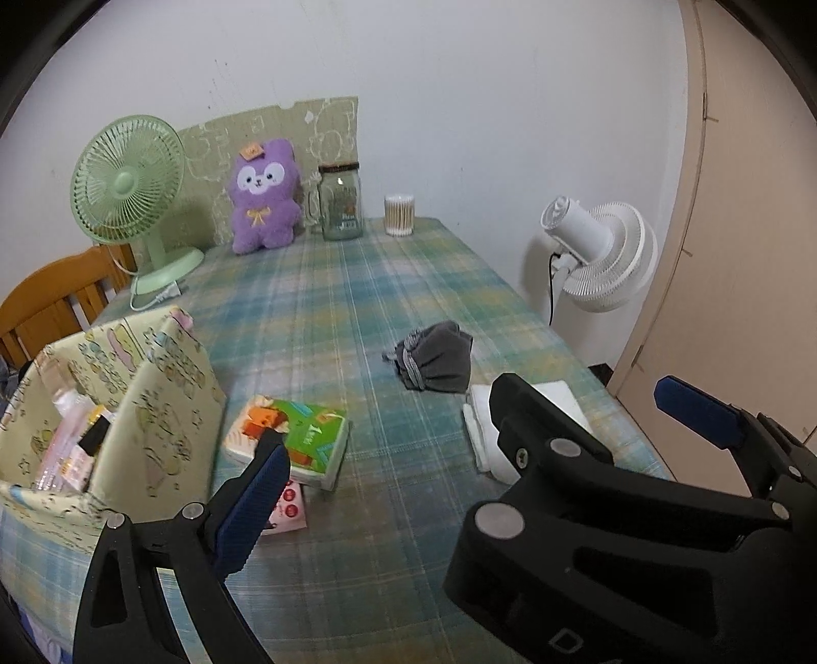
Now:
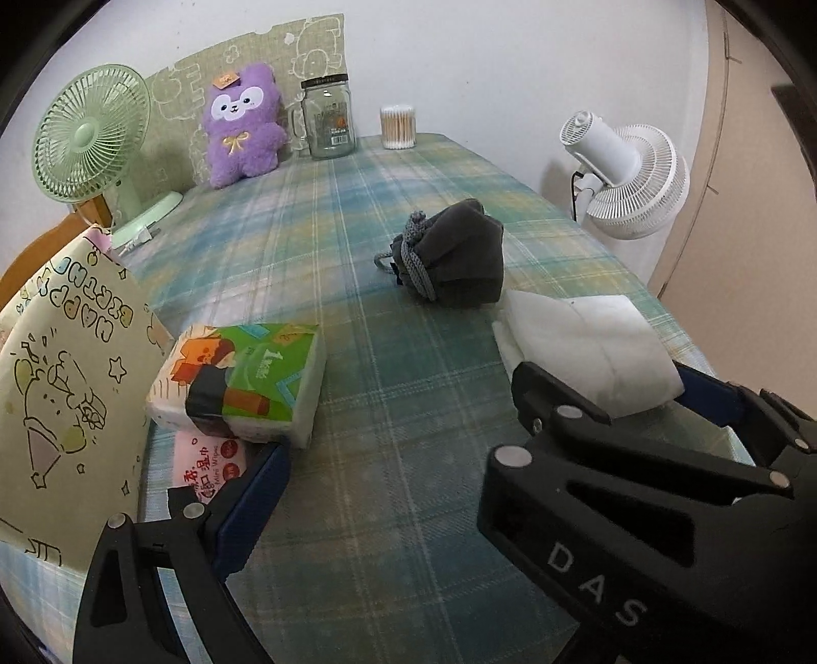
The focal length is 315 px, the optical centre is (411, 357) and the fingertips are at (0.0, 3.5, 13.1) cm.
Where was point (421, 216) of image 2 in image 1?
[417, 332]
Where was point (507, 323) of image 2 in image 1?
[472, 405]
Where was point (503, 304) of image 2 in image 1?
[470, 392]
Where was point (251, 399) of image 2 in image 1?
[300, 456]
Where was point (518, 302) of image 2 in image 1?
[479, 392]
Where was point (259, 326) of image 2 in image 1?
[304, 404]
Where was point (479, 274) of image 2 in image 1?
[454, 371]
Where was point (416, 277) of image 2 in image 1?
[412, 374]
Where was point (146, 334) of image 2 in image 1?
[212, 394]
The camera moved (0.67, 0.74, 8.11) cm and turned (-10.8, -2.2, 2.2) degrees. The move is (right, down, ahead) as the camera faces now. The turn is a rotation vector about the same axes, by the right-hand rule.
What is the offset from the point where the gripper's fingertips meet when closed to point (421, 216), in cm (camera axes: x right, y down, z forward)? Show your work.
Match in image 1: (417, 332)
Lens distortion: too large to triangulate
Estimated depth: about 14.5 cm
Right of the camera: about 0.5 cm
Down from the camera: about -7.0 cm
Offset = (right, down, depth) - fingertips = (0.5, -7.0, 14.5) - (0.0, 3.5, 13.1) = (0.5, -10.5, 1.4) cm
Is that point where the fingertips would close? no
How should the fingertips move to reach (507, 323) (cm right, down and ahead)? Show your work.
Match in image 1: (472, 405)
Lens distortion: too large to triangulate
Estimated depth: about 14.0 cm
Right of the camera: about 4.4 cm
Down from the camera: about -1.6 cm
Offset = (right, down, depth) - fingertips = (4.4, -1.6, 14.0) - (0.0, 3.5, 13.1) = (4.4, -5.1, 0.9) cm
Is that point where the fingertips would close? no
